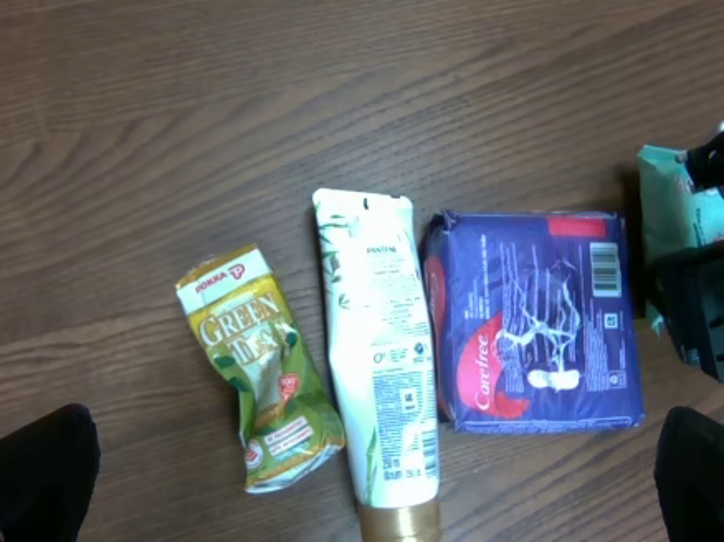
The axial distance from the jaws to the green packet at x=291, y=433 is 13.7 centimeters.
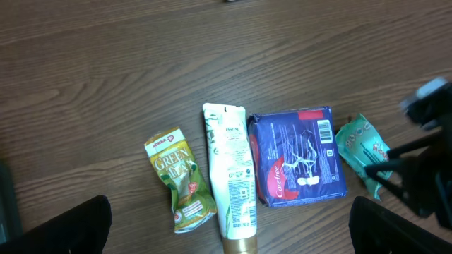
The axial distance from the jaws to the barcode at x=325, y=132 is 21.3 centimeters.
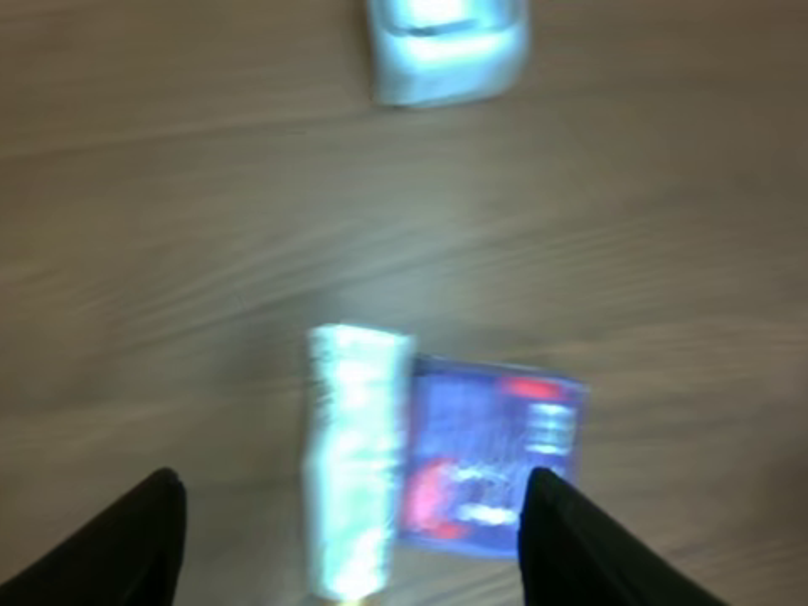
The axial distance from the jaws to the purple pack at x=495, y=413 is 24.0 centimeters.
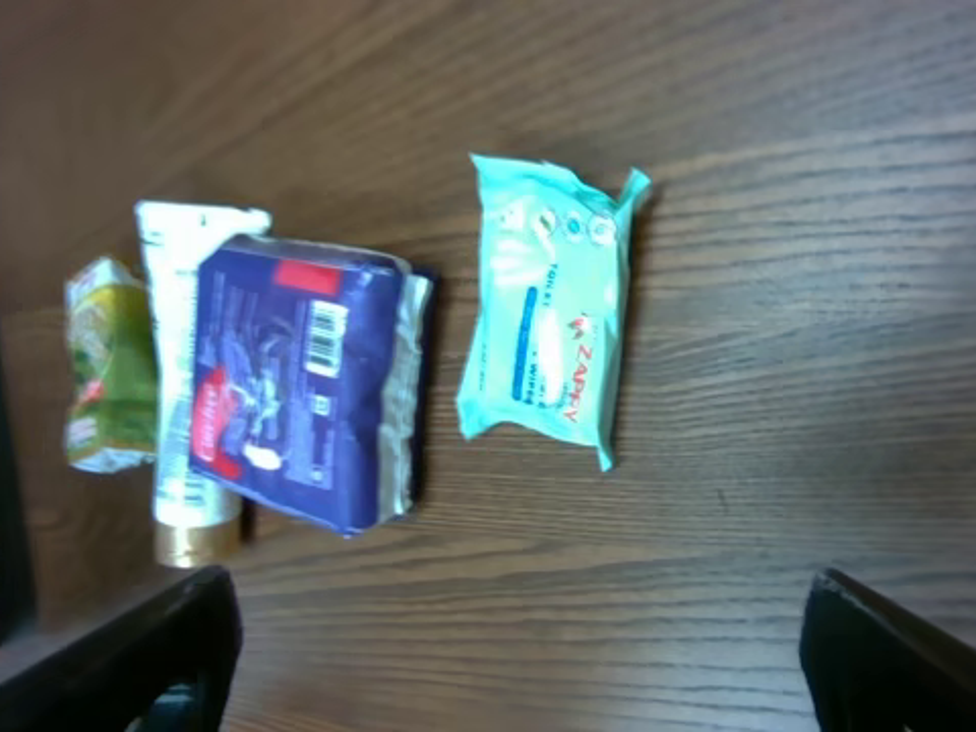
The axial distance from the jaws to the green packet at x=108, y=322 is 30.0 centimeters.
